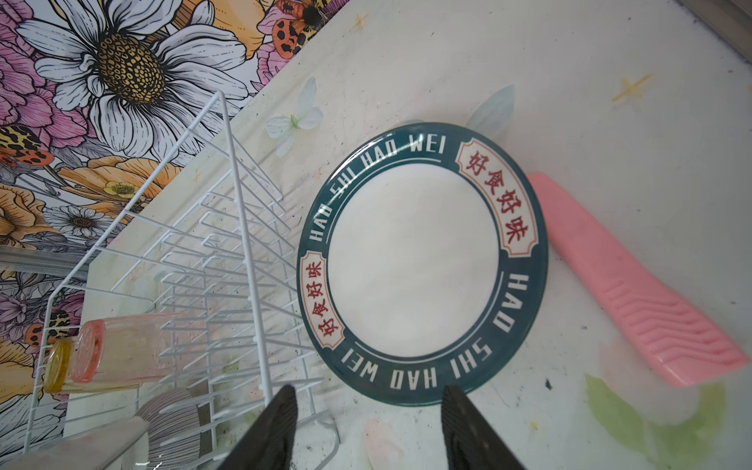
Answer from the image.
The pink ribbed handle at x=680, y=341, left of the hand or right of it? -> I'm going with right.
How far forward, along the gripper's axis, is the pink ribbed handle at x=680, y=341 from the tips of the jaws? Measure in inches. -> Still 1.6 inches.
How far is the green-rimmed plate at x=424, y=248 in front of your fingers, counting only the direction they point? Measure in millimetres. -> Close to 132 millimetres.
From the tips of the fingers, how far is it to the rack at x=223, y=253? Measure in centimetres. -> It's 37.6 centimetres.
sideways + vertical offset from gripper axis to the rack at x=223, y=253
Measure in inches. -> The gripper should go 8.4 inches left and 3.8 inches down.
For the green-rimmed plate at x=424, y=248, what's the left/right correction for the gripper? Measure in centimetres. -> About 4.8 centimetres right.
